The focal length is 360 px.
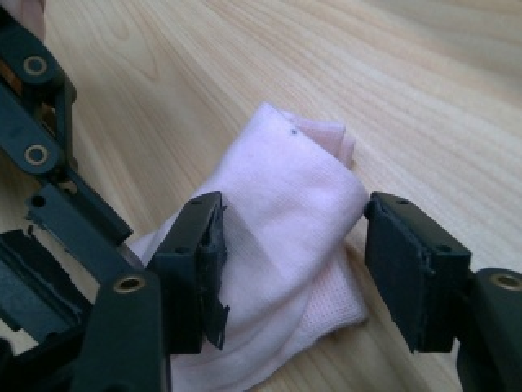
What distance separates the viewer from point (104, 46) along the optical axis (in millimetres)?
210

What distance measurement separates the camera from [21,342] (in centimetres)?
12.5

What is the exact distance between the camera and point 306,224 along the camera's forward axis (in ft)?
0.281

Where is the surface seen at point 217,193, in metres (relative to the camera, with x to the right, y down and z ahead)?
(-0.011, -0.001, 0.090)

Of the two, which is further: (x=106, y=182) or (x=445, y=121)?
(x=106, y=182)

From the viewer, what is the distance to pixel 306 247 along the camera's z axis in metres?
0.085

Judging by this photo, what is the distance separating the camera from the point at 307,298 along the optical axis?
9.1 centimetres

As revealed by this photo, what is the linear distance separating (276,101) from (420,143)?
0.200 feet

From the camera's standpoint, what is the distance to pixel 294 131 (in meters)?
0.092

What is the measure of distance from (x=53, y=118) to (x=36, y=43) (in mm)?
20

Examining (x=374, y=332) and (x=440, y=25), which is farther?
(x=440, y=25)

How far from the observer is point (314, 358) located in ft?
0.329

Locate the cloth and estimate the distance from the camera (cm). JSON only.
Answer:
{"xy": [287, 211], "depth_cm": 8.8}

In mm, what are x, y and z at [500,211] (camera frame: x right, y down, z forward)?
(74, 5, 108)

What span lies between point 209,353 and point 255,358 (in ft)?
0.046

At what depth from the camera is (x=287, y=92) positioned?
0.154 meters

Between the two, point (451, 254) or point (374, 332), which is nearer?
point (451, 254)
